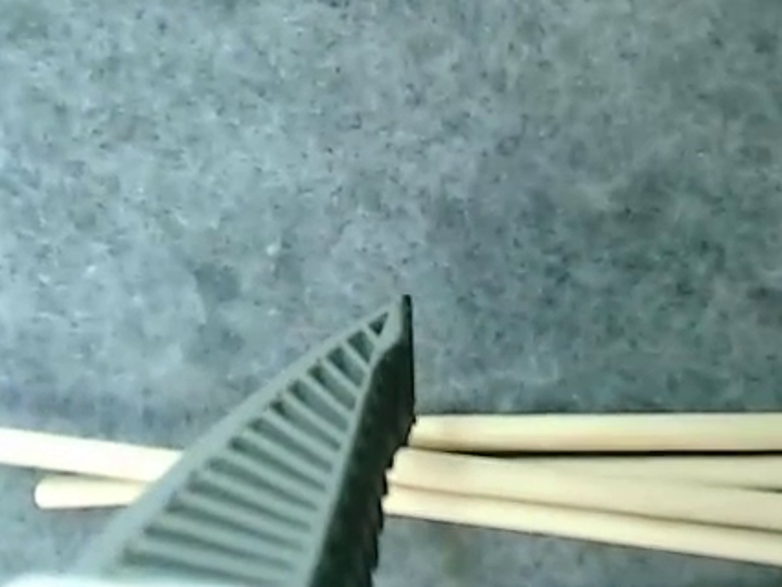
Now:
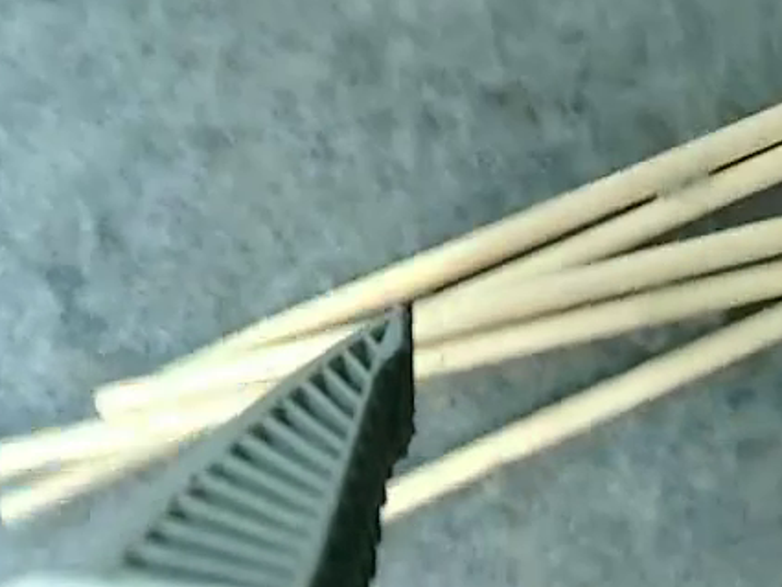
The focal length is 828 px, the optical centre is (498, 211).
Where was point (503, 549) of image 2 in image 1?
out of view
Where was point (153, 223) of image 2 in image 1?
[342, 270]
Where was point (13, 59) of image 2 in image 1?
[264, 43]
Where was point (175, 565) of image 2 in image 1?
on the gripper
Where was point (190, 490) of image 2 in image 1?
on the gripper
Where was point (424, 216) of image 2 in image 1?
[630, 374]
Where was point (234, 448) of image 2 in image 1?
on the gripper
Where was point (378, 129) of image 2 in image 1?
[624, 274]
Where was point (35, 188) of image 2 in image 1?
[226, 183]
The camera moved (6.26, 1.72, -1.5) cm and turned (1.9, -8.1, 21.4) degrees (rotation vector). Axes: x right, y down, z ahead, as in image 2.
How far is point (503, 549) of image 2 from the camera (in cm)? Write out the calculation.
In image 1: out of view, so can't triangulate
Depth ≈ 15.6 cm
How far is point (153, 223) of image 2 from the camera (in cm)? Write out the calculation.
In image 1: (342, 270)
Lens distortion: small
Corrected for the turn = (342, 270) rotated by (-1.9, 8.1, -21.4) degrees = (495, 327)
Parallax in x = 495 - 153 = 342 px
Pixels from centre = 495 - 498 = -3 px
Depth = (focal length * move right - pixels from centre * move ahead) / parallax = (828 * 6.26 - (-3) * (-1.5)) / 342 = (5183.28 - 4.5) / 342 = 5178.78 / 342 = 15.1 cm
